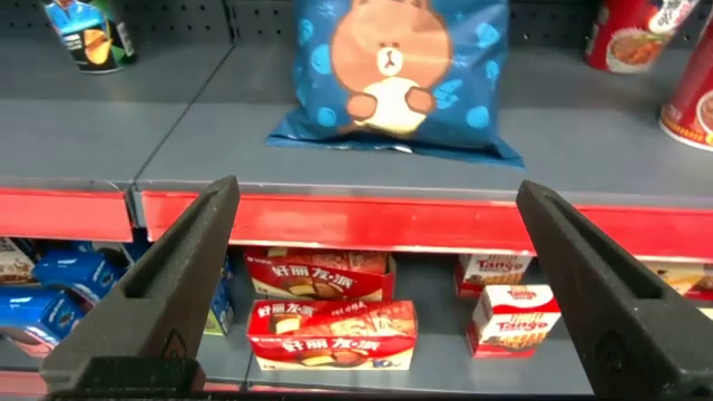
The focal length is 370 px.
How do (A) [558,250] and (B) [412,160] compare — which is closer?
(A) [558,250]

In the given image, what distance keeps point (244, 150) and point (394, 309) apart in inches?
13.23

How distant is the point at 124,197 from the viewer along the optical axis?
0.279 meters

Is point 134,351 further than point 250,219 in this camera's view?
No

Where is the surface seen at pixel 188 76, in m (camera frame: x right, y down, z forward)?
(-0.188, -0.139, 0.420)

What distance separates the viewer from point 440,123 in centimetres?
28.9

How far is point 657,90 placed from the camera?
1.270 feet

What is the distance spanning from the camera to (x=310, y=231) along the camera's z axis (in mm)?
284

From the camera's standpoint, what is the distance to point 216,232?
10.1cm

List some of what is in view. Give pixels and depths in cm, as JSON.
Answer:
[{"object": "shelf", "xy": [333, 217], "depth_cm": 28.1}, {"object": "blue bear-print chips bag", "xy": [389, 67], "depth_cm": 27.1}]

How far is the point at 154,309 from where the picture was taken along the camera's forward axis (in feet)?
0.237

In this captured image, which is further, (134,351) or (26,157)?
(26,157)

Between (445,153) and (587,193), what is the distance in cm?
11.0

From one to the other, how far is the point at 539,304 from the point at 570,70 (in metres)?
0.308

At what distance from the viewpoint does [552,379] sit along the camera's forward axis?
1.862 ft

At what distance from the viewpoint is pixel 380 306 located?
0.540 m

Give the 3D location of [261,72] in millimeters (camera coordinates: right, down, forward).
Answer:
(-107, -145, 427)

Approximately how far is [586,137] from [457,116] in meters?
0.133
